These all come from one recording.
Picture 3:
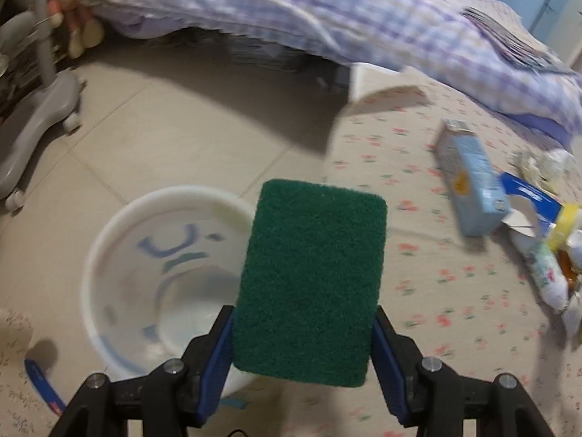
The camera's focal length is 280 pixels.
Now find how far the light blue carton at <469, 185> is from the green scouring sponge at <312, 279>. About 19.9 cm
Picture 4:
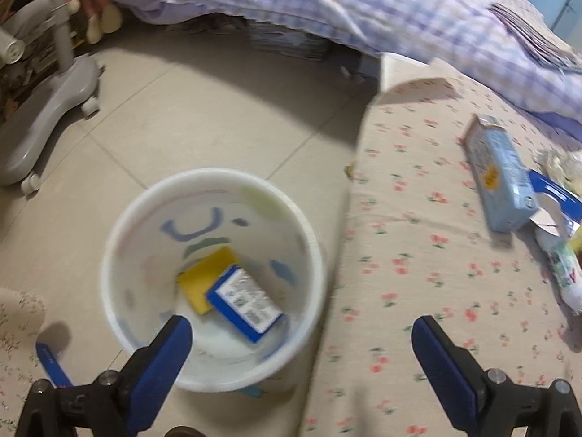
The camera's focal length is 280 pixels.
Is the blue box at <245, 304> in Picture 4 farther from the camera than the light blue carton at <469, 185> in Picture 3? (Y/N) Y
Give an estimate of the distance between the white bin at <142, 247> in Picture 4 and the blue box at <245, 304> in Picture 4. About 14.2 cm
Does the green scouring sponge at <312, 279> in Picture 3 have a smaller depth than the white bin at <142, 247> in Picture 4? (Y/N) Y
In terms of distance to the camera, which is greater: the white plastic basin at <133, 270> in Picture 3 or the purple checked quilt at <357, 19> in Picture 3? The purple checked quilt
